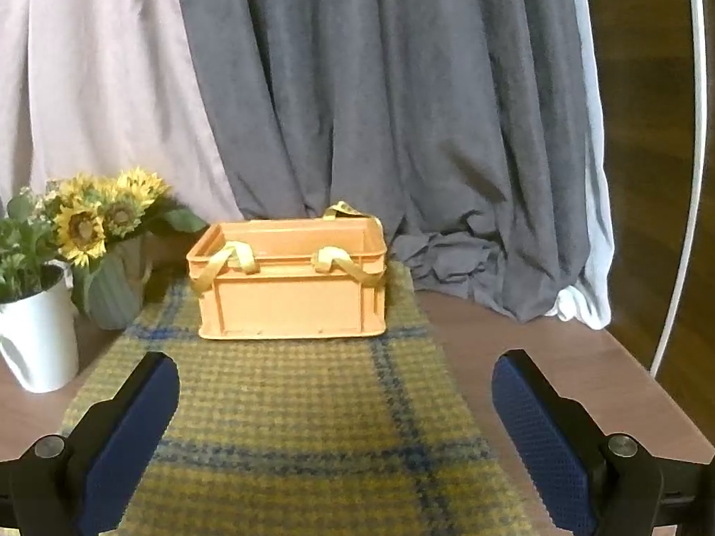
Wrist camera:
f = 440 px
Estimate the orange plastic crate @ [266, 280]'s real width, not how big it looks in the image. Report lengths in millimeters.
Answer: approx. 277 millimeters
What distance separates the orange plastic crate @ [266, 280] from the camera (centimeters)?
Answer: approx. 62.6 centimeters
